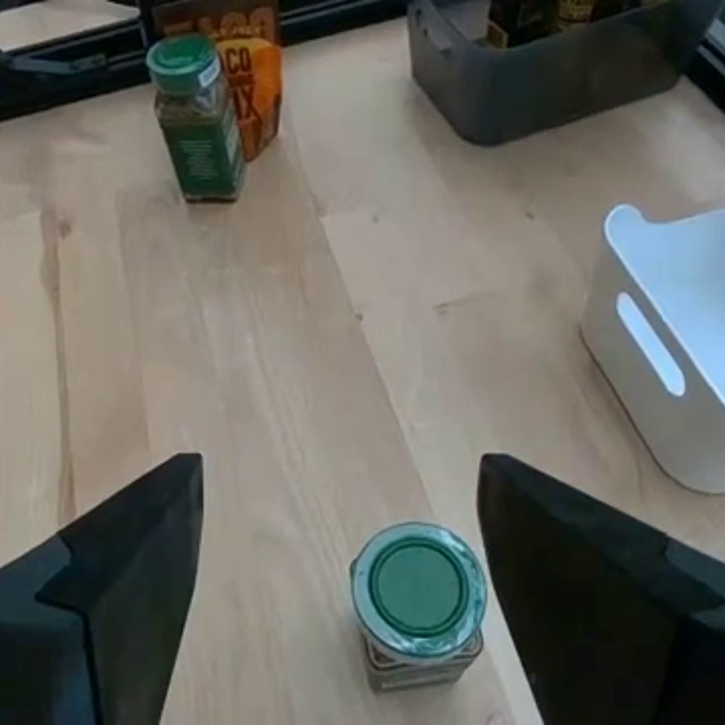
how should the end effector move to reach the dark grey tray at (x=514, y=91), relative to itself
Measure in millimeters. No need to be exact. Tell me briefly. That's 145 millimeters right, 74 millimeters up and 373 millimeters forward.
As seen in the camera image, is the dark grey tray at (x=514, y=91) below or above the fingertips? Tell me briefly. The dark grey tray at (x=514, y=91) appears above the fingertips in the camera image.
